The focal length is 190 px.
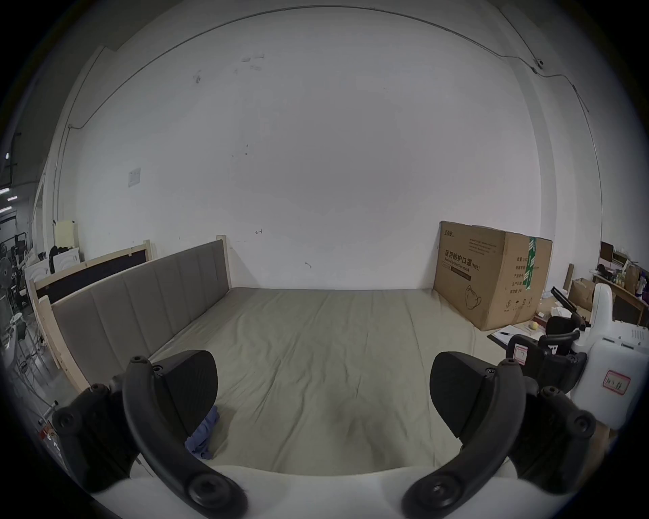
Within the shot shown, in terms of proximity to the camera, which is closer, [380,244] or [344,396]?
[344,396]

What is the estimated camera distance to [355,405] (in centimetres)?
43.1

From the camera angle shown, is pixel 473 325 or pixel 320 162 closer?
pixel 473 325

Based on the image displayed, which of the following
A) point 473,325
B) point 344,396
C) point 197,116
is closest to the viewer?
point 344,396

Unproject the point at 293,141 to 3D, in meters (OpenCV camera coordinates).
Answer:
(-0.200, -0.764, 1.076)

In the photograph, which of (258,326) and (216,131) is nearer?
(258,326)

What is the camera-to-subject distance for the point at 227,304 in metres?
1.021

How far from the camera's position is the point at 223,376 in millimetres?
507

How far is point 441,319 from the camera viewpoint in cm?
85.6

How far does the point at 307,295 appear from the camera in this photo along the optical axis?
118.9 centimetres

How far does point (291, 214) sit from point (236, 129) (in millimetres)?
757

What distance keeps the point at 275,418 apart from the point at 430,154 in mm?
1567

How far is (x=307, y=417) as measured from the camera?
1.294 ft

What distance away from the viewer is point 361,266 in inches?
49.64

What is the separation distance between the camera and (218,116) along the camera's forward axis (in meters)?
1.017

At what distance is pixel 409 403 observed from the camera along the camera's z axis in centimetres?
41.6

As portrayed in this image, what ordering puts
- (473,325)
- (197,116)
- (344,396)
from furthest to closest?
1. (197,116)
2. (473,325)
3. (344,396)

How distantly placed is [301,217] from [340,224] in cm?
25.1

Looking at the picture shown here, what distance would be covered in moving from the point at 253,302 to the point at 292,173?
83.4 cm

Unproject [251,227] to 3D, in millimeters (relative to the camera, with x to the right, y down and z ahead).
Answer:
(-492, -218, 1218)

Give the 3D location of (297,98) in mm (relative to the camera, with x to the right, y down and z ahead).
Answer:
(-188, -1100, 992)

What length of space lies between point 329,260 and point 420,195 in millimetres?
756

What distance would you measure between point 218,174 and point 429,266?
5.353 ft
